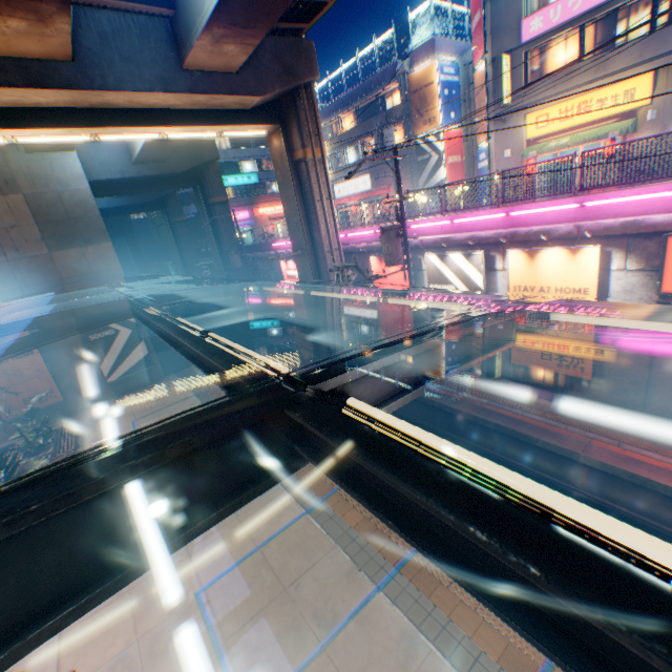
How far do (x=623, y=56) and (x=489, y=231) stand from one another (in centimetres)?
1246

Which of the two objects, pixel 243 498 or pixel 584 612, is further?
pixel 243 498

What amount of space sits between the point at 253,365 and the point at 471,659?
742 centimetres

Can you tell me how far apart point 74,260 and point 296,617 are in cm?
2097

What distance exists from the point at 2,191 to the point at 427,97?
28163 mm

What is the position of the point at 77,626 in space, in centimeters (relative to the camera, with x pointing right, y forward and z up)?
(-616, 800, -691)

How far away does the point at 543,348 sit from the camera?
39.1ft

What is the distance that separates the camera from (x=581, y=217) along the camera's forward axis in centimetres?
1058

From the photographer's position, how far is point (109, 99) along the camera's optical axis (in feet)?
37.4

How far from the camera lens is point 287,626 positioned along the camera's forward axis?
7.14 m

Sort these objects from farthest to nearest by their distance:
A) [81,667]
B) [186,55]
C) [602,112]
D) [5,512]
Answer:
[602,112] > [186,55] > [81,667] > [5,512]

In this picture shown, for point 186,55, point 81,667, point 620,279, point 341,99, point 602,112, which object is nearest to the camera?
point 81,667

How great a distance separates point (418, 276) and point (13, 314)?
2010 cm

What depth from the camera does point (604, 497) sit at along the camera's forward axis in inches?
381

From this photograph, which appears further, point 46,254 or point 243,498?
point 46,254

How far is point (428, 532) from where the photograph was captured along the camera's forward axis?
3.88 feet

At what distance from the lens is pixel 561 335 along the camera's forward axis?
445 inches

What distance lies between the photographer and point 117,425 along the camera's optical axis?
17422 millimetres

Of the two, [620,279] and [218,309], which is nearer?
[620,279]

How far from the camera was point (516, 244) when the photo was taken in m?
12.0

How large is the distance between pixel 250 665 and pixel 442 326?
26.5 feet

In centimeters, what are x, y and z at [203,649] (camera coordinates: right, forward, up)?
(-278, 704, -656)

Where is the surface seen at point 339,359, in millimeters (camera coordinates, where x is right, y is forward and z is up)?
(23, 2100, -148)
